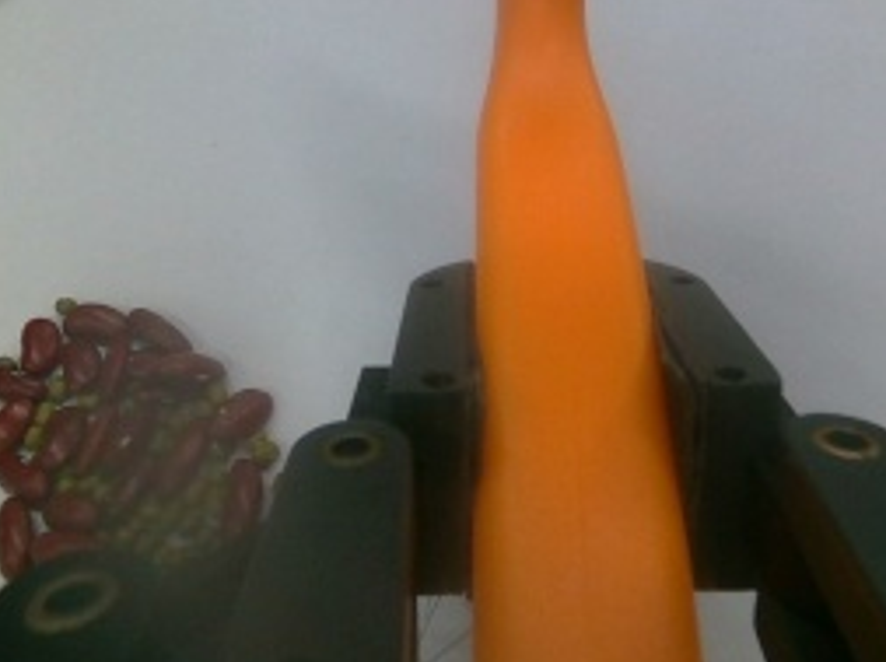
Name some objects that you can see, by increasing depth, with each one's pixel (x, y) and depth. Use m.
dark red bean: [43, 548]; 0.143 m
dark red bean: [64, 513]; 0.147 m
dark red bean: [243, 502]; 0.148 m
dark red bean: [183, 460]; 0.153 m
dark red bean: [64, 432]; 0.156 m
dark red bean: [103, 418]; 0.158 m
dark red bean: [243, 415]; 0.159 m
dark red bean: [197, 369]; 0.165 m
dark red bean: [82, 362]; 0.166 m
dark red bean: [117, 355]; 0.167 m
dark red bean: [40, 338]; 0.170 m
dark red bean: [152, 327]; 0.172 m
dark red bean: [99, 323]; 0.172 m

